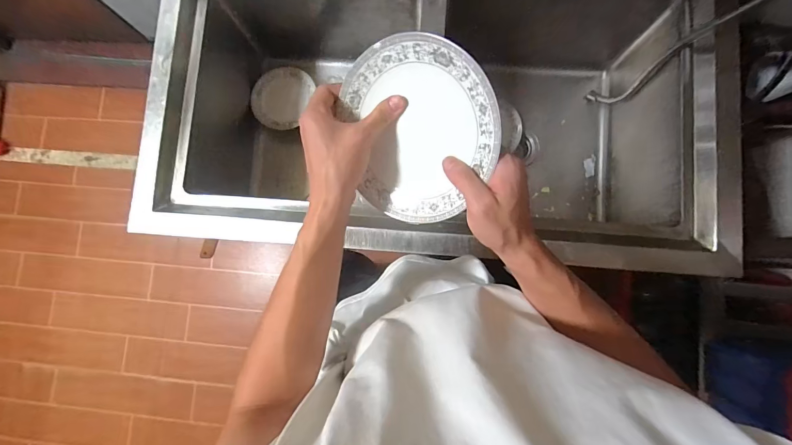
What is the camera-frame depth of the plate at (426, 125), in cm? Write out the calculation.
Opposite edges: (419, 31), (419, 224)
True span across the line of sight ≈ 18.6 cm
Apparent span = 224 − 31 = 193 px
Focal length ≈ 360 px
Distance = focal length × true span ÷ apparent span = 360 × 18.6 ÷ 193 = 34.7 cm
